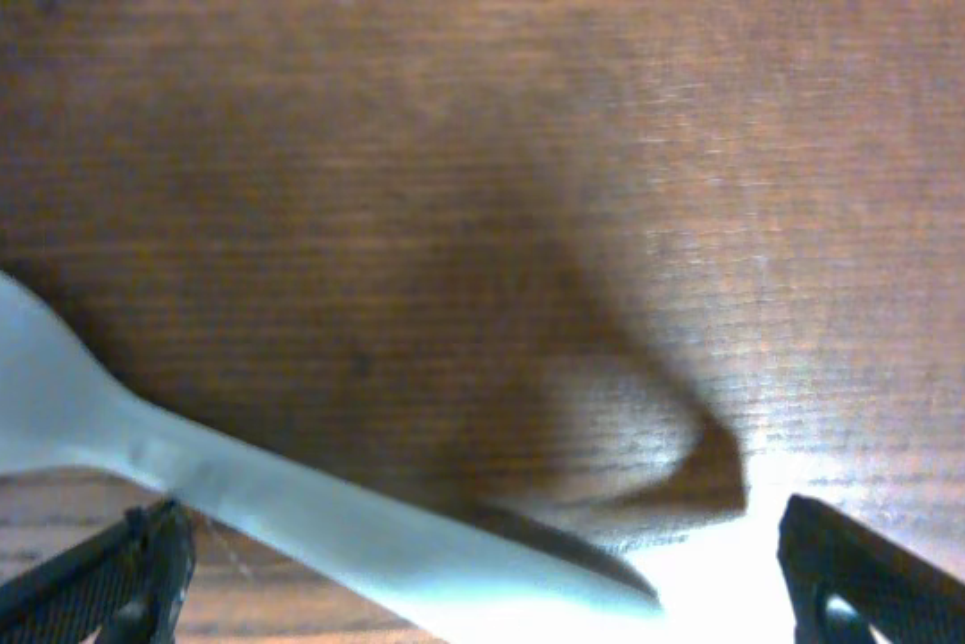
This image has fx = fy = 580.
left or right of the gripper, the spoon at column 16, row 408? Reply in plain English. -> Relative to the end effector, the spoon at column 16, row 408 falls on the left.
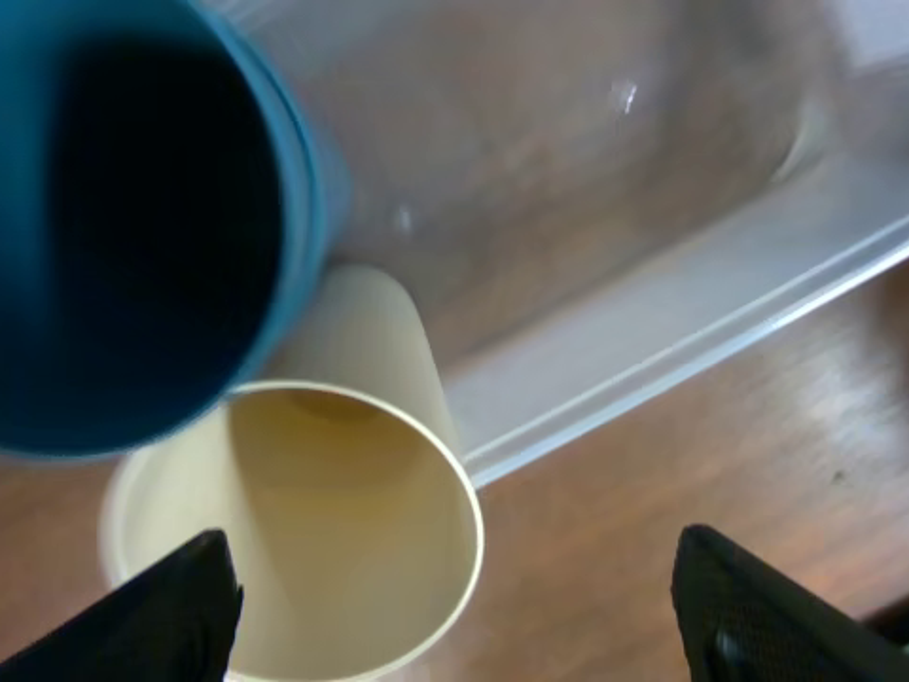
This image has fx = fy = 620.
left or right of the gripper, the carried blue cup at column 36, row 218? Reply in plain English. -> Relative to the end effector, the carried blue cup at column 36, row 218 falls on the left.
